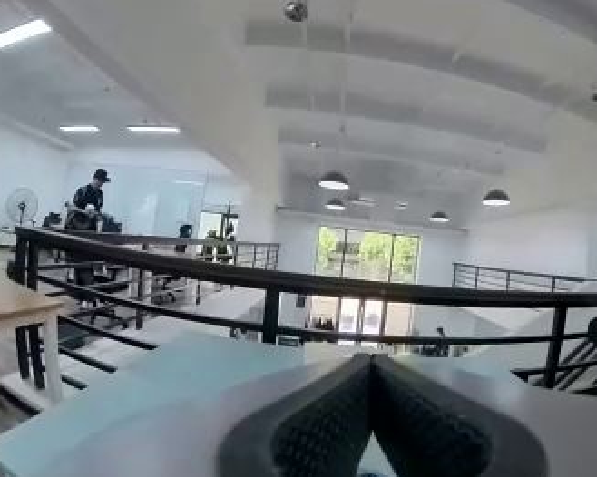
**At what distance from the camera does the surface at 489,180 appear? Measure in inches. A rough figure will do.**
Its depth is about 205 in.

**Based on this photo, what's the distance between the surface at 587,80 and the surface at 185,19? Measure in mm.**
About 4815 mm.

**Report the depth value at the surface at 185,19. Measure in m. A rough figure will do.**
It's about 2.15 m away.

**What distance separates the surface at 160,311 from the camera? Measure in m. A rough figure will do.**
1.14 m, roughly.

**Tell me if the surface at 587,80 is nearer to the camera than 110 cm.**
no

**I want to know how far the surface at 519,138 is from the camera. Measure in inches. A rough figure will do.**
Maybe 151 in.

